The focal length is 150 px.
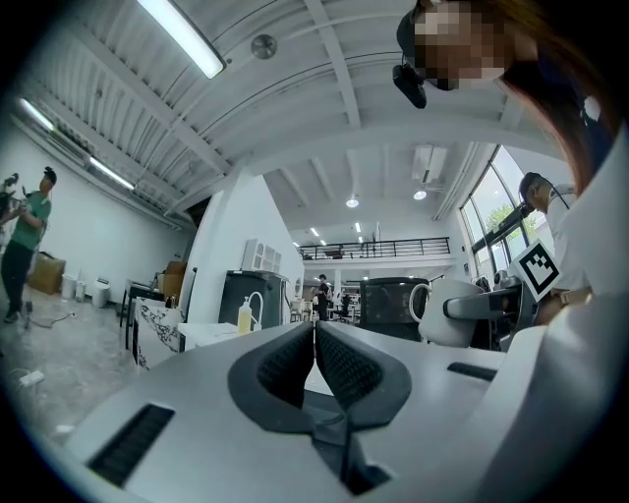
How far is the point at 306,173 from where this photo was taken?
22.898 ft

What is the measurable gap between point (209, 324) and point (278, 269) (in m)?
2.655

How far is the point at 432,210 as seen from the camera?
671.9cm

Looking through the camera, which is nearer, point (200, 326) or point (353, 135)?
point (200, 326)

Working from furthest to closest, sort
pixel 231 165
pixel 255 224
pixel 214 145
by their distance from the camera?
1. pixel 255 224
2. pixel 231 165
3. pixel 214 145

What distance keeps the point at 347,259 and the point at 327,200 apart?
394.6 centimetres

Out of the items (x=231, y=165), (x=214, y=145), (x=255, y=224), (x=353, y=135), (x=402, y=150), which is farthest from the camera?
(x=402, y=150)

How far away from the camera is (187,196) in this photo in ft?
8.077

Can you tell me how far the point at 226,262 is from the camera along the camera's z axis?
5.185ft

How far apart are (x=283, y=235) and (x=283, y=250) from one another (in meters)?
0.478

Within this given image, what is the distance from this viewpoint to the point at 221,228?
153.1 centimetres

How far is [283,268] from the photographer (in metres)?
4.476

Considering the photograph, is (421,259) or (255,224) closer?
(255,224)

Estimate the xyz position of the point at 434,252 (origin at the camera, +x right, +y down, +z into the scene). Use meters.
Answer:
(6.093, 0.164, 6.385)

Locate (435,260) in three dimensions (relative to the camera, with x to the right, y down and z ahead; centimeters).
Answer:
(580.8, 53.6, 600.9)

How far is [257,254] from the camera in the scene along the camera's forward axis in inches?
121.82

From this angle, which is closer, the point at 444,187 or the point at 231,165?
the point at 231,165

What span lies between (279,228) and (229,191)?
2726mm

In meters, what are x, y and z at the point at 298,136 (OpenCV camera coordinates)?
(-0.226, -1.489, 1.652)

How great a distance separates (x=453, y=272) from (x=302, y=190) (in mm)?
9433

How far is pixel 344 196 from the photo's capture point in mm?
8345

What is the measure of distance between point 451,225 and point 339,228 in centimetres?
619.6

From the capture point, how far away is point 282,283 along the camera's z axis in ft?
5.611
